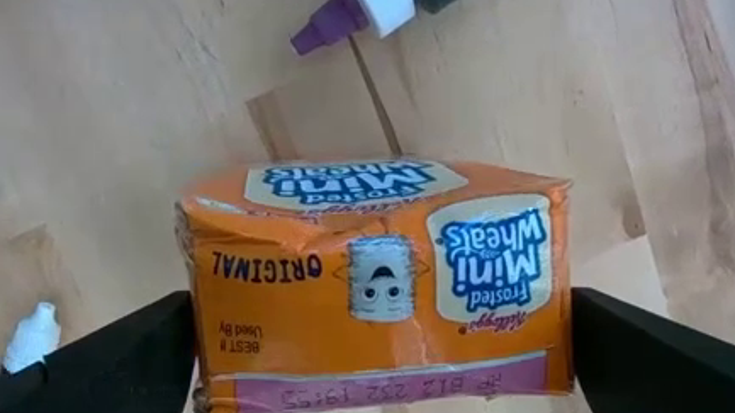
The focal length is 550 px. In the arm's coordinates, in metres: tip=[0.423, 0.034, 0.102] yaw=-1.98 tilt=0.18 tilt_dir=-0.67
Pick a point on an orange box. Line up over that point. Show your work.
Orange box: pixel (377, 267)
Spot straight below the gripper: (397, 320)
Gap right in the picture ≈ -0.005 m
Gap up in the picture ≈ 0.015 m
Picture right, in the arm's axes = (cos(yaw), sin(yaw)) = (cos(-1.98), sin(-1.98)) = (-0.398, -0.917)
Picture up, in the arm's axes = (-sin(yaw), cos(yaw)) = (0.917, -0.398)
Move = gap right * picture right + gap up * picture up = -0.005 * (-0.398, -0.917) + 0.015 * (0.917, -0.398) = (0.016, -0.001) m
Target = tip + move = (0.423, 0.034) + (0.016, -0.001) = (0.439, 0.033) m
Distance to move = sqrt(0.016^2 + (-0.001)^2) = 0.016 m
Lined up before moving (within 0.02 m)? 0.016 < 0.02, so yes
